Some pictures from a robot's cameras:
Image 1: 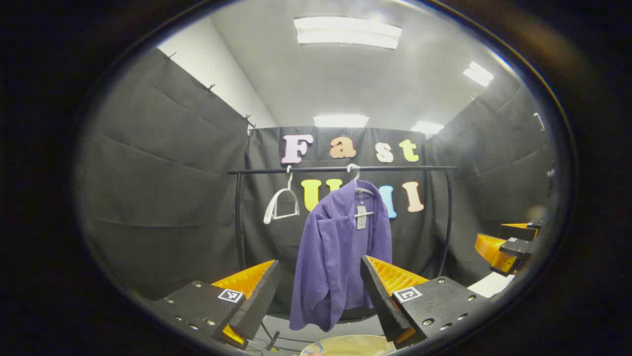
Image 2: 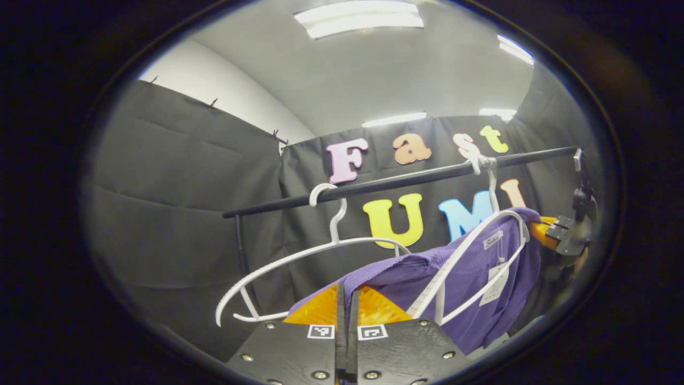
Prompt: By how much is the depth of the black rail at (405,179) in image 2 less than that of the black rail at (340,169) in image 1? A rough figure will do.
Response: 36 centimeters

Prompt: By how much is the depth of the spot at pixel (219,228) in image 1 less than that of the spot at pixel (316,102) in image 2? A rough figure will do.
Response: 132 centimeters

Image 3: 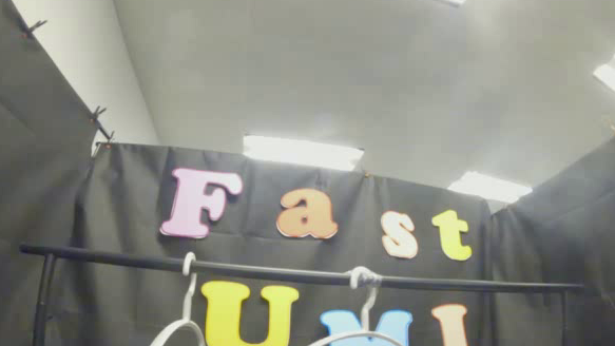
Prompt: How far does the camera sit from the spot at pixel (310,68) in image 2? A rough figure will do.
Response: 154 centimeters

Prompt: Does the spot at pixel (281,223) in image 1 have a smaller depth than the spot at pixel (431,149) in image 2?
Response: no

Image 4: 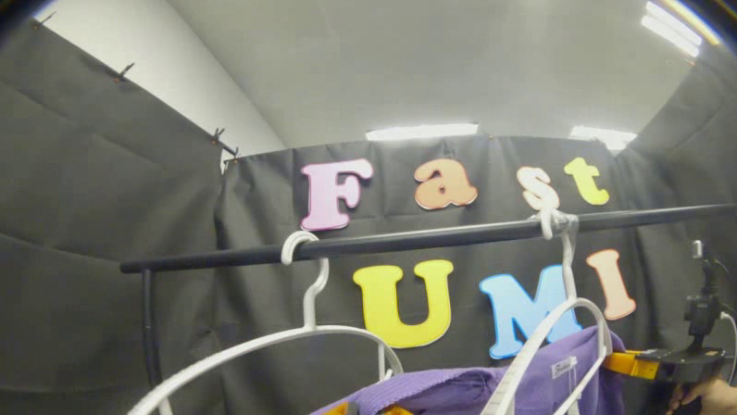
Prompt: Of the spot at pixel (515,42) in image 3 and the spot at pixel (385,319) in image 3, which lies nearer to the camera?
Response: the spot at pixel (385,319) in image 3

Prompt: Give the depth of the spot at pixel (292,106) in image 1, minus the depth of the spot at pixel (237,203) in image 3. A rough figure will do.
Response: 157 centimeters

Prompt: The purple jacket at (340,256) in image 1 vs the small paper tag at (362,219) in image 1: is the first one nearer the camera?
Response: yes

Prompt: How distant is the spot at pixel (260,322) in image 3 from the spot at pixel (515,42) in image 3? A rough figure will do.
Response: 234 centimeters

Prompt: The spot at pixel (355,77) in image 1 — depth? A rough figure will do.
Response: 192 centimeters

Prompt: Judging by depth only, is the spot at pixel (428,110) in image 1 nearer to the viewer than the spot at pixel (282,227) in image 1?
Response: no

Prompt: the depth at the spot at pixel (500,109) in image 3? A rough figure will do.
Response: 238 centimeters

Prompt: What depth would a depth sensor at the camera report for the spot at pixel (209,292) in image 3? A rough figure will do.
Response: 98 centimeters

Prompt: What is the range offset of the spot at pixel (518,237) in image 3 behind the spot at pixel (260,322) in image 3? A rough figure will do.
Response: 21 centimeters

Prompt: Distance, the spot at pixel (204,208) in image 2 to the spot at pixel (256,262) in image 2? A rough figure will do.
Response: 41 centimeters

